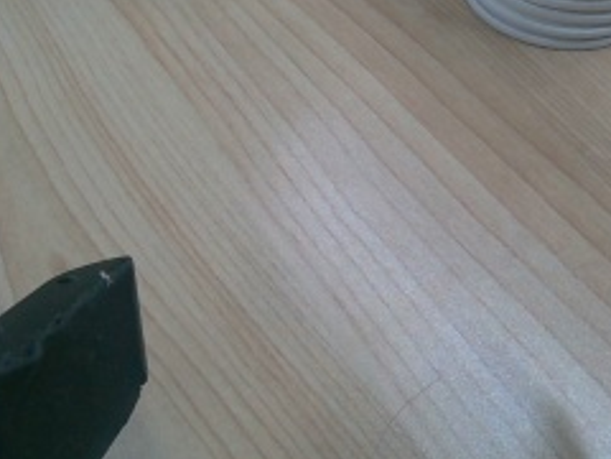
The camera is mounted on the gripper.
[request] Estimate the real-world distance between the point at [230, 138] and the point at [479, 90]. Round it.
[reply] 0.08m
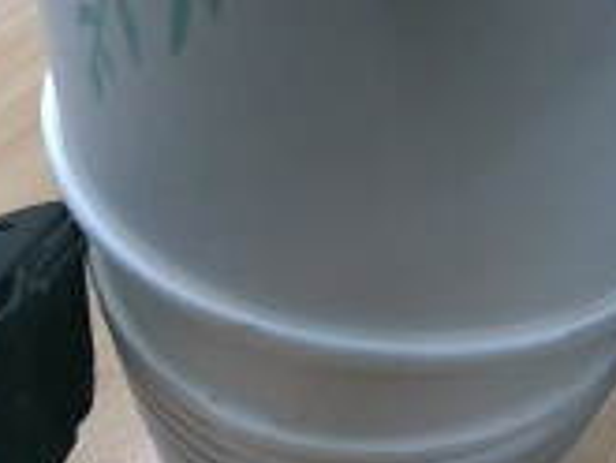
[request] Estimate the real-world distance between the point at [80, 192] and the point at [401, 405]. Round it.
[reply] 0.03m
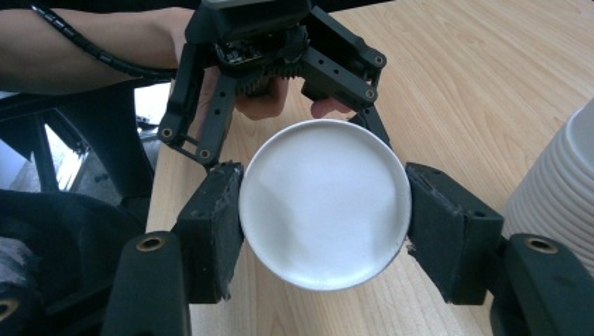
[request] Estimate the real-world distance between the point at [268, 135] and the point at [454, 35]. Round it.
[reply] 0.29m
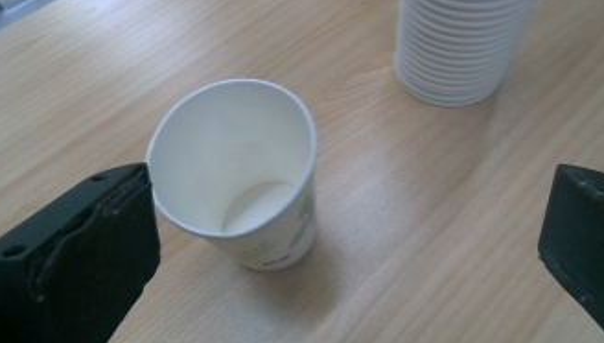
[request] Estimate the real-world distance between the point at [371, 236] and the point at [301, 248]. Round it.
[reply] 0.04m
